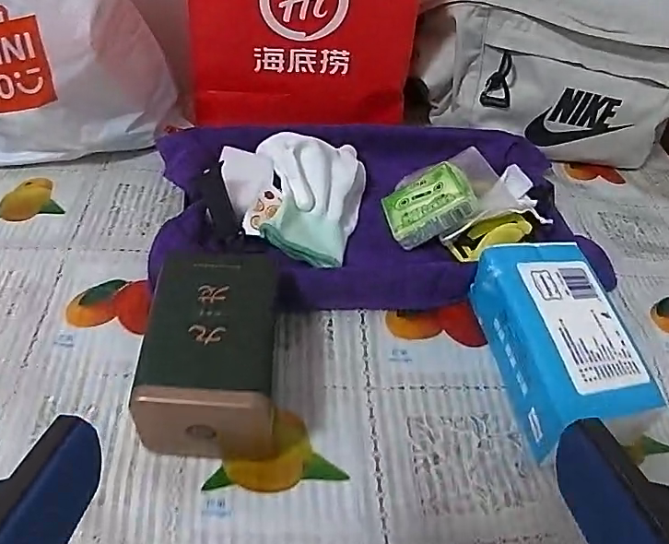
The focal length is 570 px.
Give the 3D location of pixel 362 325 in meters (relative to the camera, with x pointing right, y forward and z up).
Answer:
(0.021, 0.421, -0.040)

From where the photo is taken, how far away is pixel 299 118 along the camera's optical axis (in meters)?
0.586

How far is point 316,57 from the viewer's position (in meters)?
0.542

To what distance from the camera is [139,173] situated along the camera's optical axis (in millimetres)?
531

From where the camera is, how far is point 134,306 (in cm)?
40.9

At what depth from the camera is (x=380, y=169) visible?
22.31 inches

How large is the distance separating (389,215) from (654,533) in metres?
0.420

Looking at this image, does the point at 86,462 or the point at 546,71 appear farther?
the point at 546,71

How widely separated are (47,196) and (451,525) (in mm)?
448

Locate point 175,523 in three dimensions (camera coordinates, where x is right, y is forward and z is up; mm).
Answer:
(-91, 296, -145)

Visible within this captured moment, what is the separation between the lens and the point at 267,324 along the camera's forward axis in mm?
336

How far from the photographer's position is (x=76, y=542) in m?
0.275

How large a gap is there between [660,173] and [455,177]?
38.9 centimetres

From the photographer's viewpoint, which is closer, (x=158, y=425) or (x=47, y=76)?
(x=158, y=425)

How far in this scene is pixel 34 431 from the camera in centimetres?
32.2

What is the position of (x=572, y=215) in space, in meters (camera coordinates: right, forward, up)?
(0.250, 0.557, 0.059)

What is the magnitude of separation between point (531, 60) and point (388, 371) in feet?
1.240

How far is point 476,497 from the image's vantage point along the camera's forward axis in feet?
1.068

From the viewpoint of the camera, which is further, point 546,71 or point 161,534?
point 546,71

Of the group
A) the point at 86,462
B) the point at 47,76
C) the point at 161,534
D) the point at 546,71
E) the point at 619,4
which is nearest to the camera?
the point at 86,462

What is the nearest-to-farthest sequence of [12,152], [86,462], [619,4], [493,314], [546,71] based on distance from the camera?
[86,462] < [493,314] < [12,152] < [546,71] < [619,4]

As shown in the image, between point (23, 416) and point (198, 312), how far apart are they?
0.144m

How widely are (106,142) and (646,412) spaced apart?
1.703 ft
